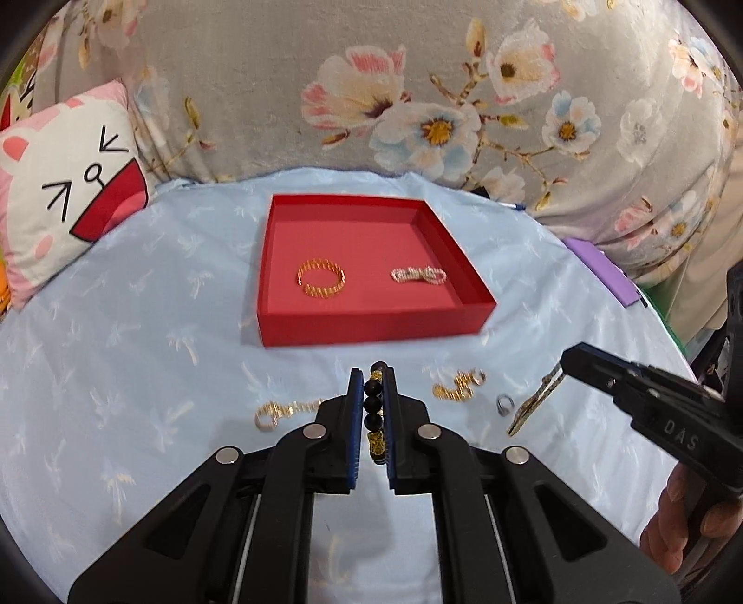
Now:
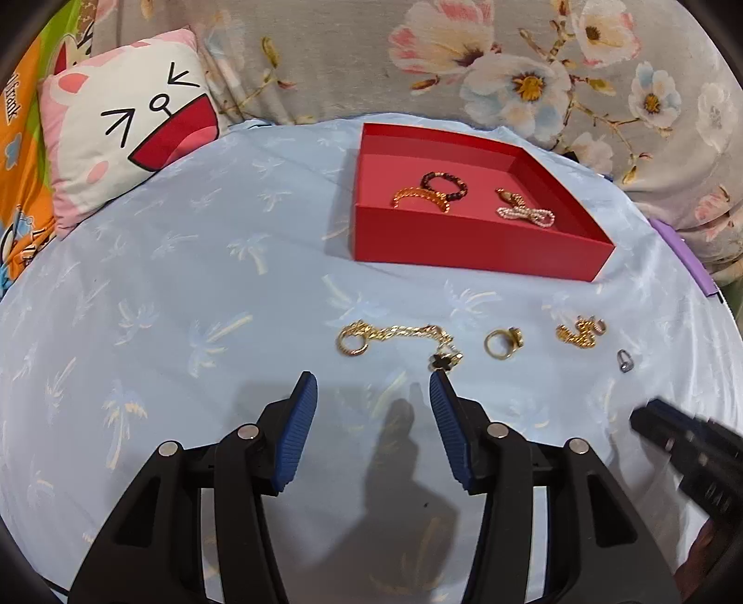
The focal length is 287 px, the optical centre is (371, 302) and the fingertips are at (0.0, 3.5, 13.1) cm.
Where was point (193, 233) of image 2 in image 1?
[136, 323]
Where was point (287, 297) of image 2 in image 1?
[216, 385]
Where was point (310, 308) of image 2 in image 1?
[233, 393]
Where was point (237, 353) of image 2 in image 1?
[189, 431]
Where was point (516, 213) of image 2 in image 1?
[408, 276]
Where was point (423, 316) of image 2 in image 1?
[317, 393]
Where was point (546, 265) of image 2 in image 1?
[431, 329]
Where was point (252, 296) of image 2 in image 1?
[191, 385]
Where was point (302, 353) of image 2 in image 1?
[233, 430]
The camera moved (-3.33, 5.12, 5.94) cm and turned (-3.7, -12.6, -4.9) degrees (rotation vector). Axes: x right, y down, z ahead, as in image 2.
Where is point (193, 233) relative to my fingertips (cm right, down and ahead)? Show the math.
Match in image 1: (136, 323)
Lens distortion: too large to triangulate
Depth: about 23.1 cm
Right of the camera: about -17.1 cm
Down from the camera: about -6.6 cm
Offset = (right, down, depth) - fingertips = (-17.1, -6.6, 23.1) - (0.0, 3.5, 13.1) = (-17.1, -10.1, 10.0) cm
Between the fingers? no
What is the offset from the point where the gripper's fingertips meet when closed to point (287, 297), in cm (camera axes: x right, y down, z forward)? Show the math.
Match in image 1: (216, 385)
Lens distortion: too large to triangulate
Depth: about 18.6 cm
Right of the camera: about -5.6 cm
Down from the camera: about -0.3 cm
Offset = (right, down, depth) - fingertips = (-5.6, -0.3, 18.6) - (0.0, 3.5, 13.1) = (-5.6, -3.8, 5.5) cm
Between the fingers? no
